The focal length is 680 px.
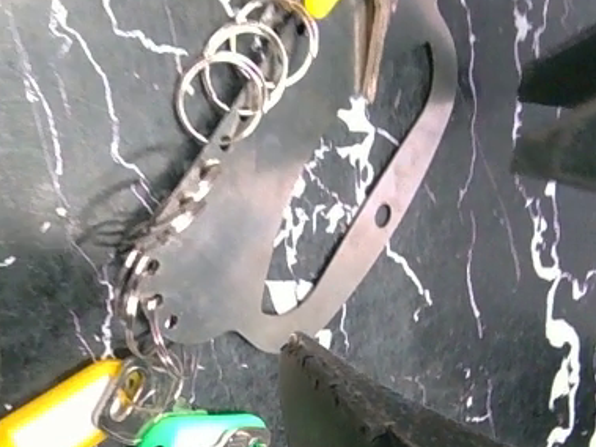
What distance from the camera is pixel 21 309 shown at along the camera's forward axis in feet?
0.51

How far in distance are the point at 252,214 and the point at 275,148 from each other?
20 millimetres

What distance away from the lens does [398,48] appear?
0.760ft

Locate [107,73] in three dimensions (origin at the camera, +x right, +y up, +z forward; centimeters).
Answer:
(-4.6, 3.7, 16.3)

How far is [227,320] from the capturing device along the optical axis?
0.648ft

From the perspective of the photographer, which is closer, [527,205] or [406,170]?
[406,170]

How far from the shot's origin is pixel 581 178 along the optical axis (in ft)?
0.71

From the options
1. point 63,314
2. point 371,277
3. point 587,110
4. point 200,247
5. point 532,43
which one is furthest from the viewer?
point 532,43

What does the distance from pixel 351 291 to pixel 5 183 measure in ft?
0.41

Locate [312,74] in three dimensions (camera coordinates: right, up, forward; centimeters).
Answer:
(0.3, 4.3, 20.6)

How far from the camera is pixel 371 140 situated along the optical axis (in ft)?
0.76

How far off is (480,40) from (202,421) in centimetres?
16.4

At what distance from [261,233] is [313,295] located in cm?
3.3

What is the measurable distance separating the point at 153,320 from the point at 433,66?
12.9 centimetres

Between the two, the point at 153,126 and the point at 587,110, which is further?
the point at 587,110

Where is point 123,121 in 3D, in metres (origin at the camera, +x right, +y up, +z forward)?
(-0.044, 0.026, 0.168)

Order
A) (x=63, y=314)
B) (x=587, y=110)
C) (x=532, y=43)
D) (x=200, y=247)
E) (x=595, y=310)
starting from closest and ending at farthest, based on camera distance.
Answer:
1. (x=63, y=314)
2. (x=200, y=247)
3. (x=587, y=110)
4. (x=532, y=43)
5. (x=595, y=310)

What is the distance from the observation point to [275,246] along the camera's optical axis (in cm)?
21.0

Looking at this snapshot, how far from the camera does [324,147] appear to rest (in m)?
0.22

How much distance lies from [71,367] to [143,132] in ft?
0.21

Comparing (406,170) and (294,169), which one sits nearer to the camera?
(294,169)

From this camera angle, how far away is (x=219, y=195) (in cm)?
18.7

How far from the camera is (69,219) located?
0.16 meters
